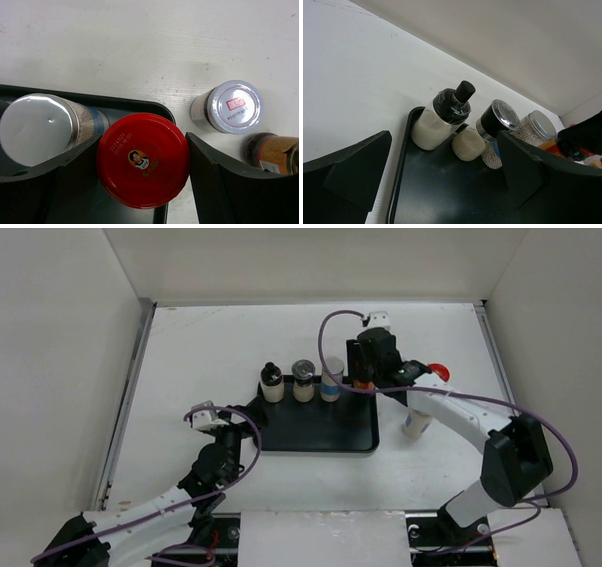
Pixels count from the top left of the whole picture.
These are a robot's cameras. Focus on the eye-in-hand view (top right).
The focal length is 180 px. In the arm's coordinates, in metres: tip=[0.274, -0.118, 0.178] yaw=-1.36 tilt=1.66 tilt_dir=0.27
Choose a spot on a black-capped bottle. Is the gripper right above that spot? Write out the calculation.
Black-capped bottle: at (436, 125)
Spot straight below the gripper: (379, 198)
Error right in the image ≈ 0.040 m
Error up in the image ≈ 0.097 m
Image right, in the arm's axes = (cos(yaw), sin(yaw)) = (cos(-1.36), sin(-1.36)) = (0.209, -0.978)
Image up, in the arm's axes = (-sin(yaw), cos(yaw)) = (0.978, 0.209)
Move = error right * image right + error up * image up = 0.040 * (0.209, -0.978) + 0.097 * (0.978, 0.209) = (0.103, -0.019) m
Target = tip + move = (0.274, -0.118) + (0.103, -0.019) = (0.377, -0.137) m
Length of the move = sqrt(0.103^2 + (-0.019)^2) = 0.105 m
Lined up (within 0.02 m)? 0.105 >= 0.02, so no
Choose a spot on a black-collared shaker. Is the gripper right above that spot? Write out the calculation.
Black-collared shaker: at (490, 131)
Spot straight below the gripper: (379, 198)
Error right in the image ≈ 0.124 m
Error up in the image ≈ 0.102 m
Image right, in the arm's axes = (cos(yaw), sin(yaw)) = (cos(-1.36), sin(-1.36)) = (0.209, -0.978)
Image up, in the arm's axes = (-sin(yaw), cos(yaw)) = (0.978, 0.209)
Move = error right * image right + error up * image up = 0.124 * (0.209, -0.978) + 0.102 * (0.978, 0.209) = (0.126, -0.100) m
Target = tip + move = (0.274, -0.118) + (0.126, -0.100) = (0.400, -0.218) m
Length of the move = sqrt(0.126^2 + (-0.100)^2) = 0.161 m
Lined up (within 0.02 m)? 0.161 >= 0.02, so no
